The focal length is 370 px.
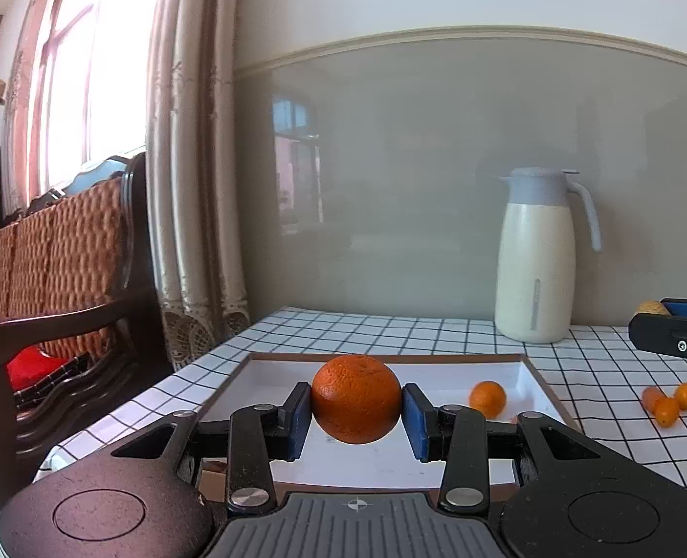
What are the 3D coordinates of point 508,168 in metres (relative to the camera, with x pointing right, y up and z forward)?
(0.293, 0.202, 0.589)

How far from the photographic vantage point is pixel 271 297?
815 mm

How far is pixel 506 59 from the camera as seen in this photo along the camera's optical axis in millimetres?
543

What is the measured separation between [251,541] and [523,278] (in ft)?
1.790

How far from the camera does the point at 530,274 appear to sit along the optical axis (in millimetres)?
499

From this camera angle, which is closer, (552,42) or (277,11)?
(552,42)

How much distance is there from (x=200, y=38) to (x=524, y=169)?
0.707 m

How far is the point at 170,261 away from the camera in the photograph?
0.707 meters

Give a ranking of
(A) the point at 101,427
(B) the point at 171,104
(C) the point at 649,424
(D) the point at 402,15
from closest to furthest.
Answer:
(C) the point at 649,424
(A) the point at 101,427
(D) the point at 402,15
(B) the point at 171,104

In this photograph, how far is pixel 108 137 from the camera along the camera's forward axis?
3.628 ft

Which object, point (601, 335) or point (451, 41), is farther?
point (451, 41)

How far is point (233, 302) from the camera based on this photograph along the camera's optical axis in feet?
2.507

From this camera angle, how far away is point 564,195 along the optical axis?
0.480m

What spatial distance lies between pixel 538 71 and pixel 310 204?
531mm

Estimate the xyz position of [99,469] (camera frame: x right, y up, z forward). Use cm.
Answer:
(-5.4, -4.0, 5.8)

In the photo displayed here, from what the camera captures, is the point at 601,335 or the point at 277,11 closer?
the point at 601,335

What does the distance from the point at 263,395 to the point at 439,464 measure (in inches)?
8.72

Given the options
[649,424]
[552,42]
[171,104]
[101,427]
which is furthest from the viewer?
[171,104]

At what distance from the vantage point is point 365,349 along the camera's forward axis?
54.6 cm

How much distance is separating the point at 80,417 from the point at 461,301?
32.35 inches

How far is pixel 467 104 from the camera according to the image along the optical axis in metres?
0.591

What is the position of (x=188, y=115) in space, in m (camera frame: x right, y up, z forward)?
(-0.319, 0.338, 0.649)

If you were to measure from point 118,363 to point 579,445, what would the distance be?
2.952 feet
